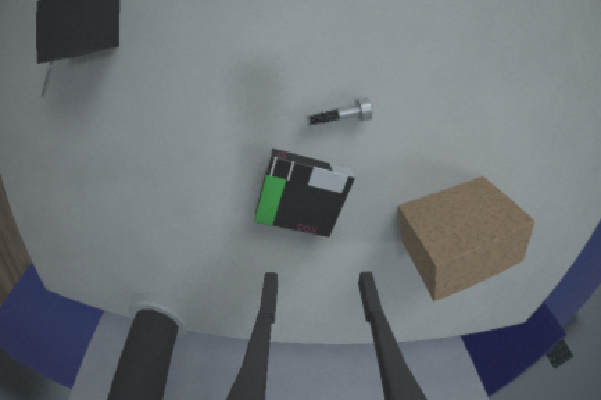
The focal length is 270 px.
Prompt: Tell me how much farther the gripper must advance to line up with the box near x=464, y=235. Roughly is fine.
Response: 0.05m

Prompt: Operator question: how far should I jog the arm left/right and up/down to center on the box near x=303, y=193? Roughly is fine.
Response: left by 0.01m, up by 0.01m

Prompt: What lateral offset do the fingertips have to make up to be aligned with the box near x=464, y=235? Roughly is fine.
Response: right by 0.13m

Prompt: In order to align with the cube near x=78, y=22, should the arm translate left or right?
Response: left

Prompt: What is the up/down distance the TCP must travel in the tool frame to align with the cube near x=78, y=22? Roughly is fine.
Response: up by 0.17m

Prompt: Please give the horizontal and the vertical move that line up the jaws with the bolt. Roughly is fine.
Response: right by 0.02m, up by 0.08m

